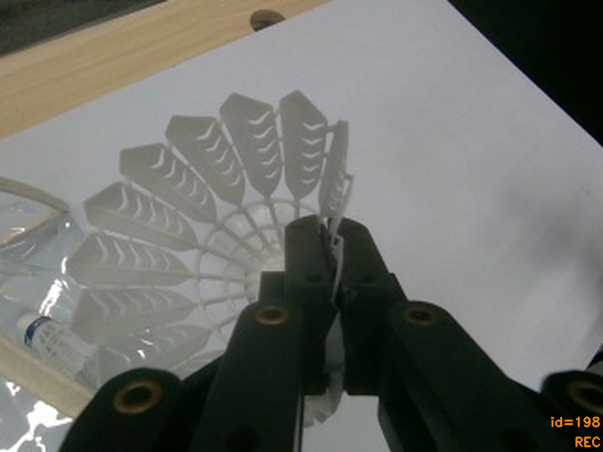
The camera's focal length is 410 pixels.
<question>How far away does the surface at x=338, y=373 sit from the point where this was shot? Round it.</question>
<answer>8 centimetres</answer>
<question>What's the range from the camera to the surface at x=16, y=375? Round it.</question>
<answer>12 centimetres</answer>
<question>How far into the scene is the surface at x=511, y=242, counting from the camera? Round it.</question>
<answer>45 centimetres</answer>
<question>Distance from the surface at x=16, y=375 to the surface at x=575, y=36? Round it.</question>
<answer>77 centimetres</answer>
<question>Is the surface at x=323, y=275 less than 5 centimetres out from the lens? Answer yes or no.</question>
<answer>no</answer>
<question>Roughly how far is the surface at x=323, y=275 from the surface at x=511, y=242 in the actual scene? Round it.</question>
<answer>42 centimetres</answer>
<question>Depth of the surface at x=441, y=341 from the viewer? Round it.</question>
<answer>7 centimetres</answer>
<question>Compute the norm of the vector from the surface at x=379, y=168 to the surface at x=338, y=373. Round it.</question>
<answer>38 centimetres</answer>
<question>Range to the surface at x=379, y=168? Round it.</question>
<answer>44 centimetres</answer>
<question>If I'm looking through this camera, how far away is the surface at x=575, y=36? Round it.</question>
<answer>62 centimetres</answer>
